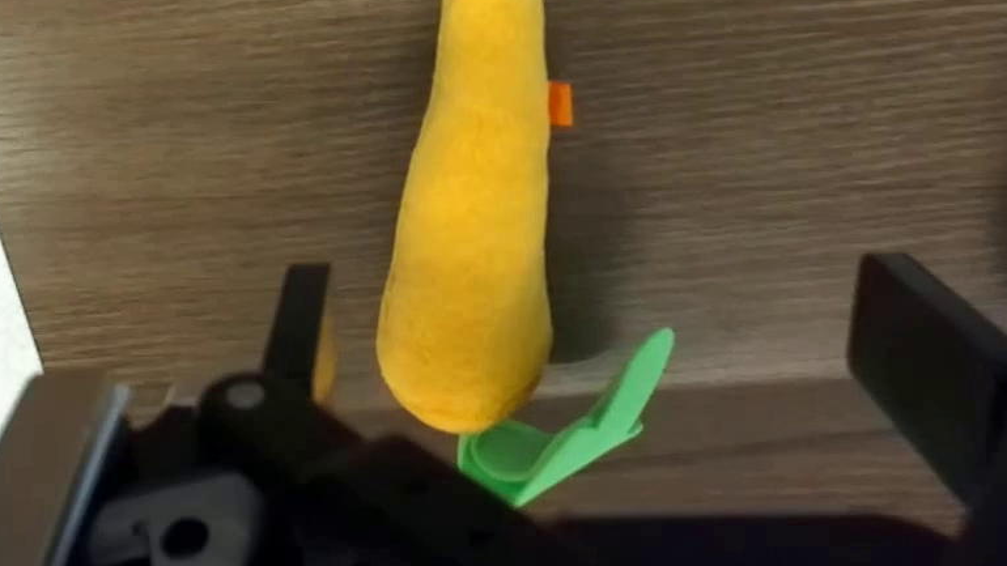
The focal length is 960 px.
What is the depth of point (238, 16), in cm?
23.0
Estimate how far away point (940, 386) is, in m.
0.137
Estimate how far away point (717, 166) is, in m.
0.233
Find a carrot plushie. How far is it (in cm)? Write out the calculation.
Location: (476, 205)
Endpoints: (408, 170), (548, 196)
Size in the image = √((548 - 408)² + (196 - 170)²) = 142 px
Physical size ≈ 3.0 cm
Distance from the camera = focal length × physical size / size in the image = 960 × 3.0 / 142 = 20.3 cm
